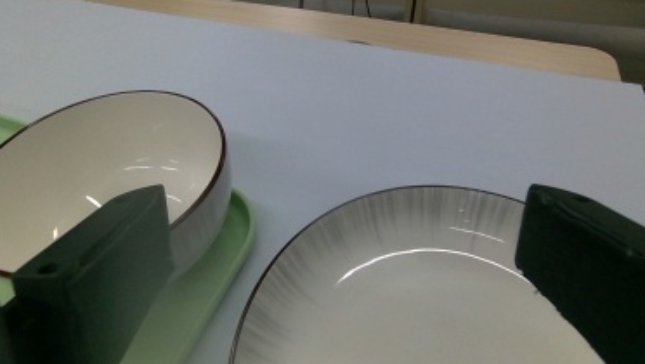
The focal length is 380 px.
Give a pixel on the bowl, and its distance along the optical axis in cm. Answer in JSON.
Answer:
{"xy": [99, 167], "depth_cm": 21.6}

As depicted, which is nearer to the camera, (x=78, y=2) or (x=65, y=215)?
(x=65, y=215)

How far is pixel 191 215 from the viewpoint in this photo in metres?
0.154

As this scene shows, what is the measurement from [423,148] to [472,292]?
0.109m

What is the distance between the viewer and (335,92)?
314mm

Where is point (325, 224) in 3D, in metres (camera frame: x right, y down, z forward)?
(0.001, 0.021, 0.190)

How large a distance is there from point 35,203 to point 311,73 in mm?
228

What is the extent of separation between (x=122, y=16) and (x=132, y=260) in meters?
0.463

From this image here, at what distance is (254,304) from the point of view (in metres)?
0.160

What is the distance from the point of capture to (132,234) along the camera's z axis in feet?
0.233

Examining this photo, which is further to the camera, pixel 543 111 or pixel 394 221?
pixel 543 111

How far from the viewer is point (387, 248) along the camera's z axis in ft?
0.656

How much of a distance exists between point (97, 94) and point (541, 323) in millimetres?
362

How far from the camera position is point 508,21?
1.315 meters

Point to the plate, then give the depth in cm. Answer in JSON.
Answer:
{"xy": [427, 286], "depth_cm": 19.2}

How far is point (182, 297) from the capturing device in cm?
19.0

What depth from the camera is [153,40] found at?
0.388 meters

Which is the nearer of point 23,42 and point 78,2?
point 23,42

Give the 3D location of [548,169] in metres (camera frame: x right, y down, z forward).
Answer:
(0.147, -0.009, 0.249)
